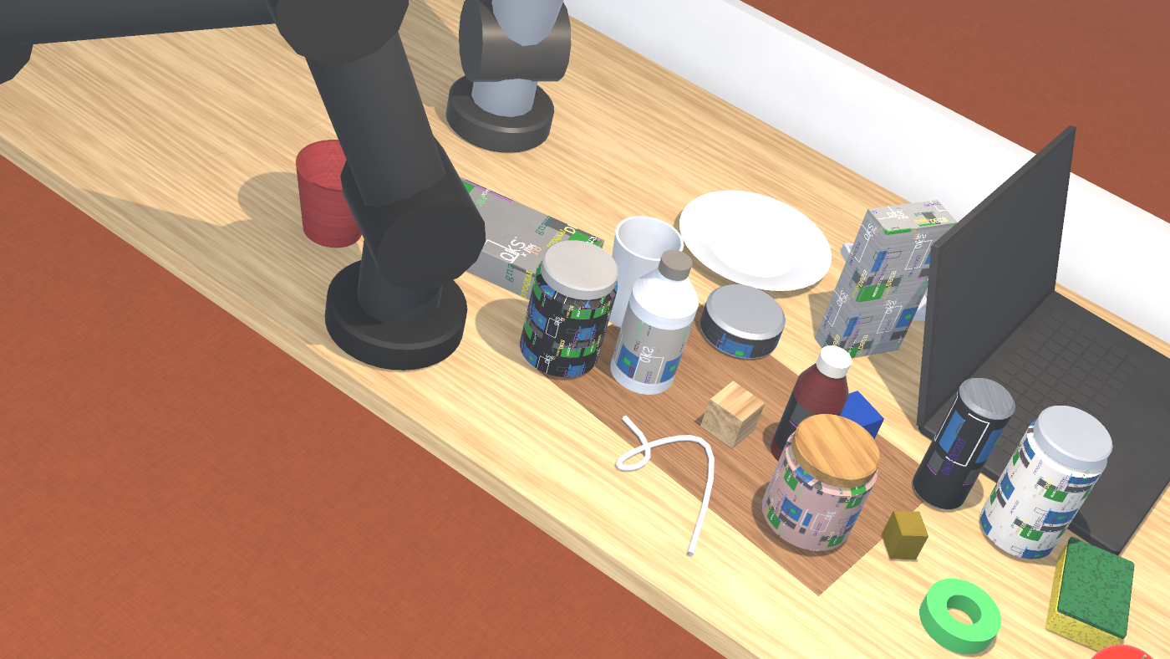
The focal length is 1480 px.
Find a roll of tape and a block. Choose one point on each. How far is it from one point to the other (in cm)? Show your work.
Roll of tape: at (954, 629), depth ≈ 129.2 cm
Block: at (904, 534), depth ≈ 134.1 cm
Difference in the image plane ≈ 8.3 cm
Depth difference = 134.1 − 129.2 = 4.9 cm
Straight-line distance = √(difference in the image plane² + depth difference²) = √(8.3² + 4.9²) = 9.6 cm
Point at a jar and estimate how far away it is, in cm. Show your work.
Location: (1046, 482)
Edges: (1002, 550), (1088, 414)
Apparent size = √((1088 − 1002)² + (550 − 414)²) = 161 px
True size ≈ 15.2 cm
Distance = focal length × true size ÷ apparent size = 1480 × 15.2 ÷ 161 = 139.7 cm
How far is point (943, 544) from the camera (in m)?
1.392
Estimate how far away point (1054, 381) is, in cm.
158.7
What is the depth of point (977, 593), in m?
1.329
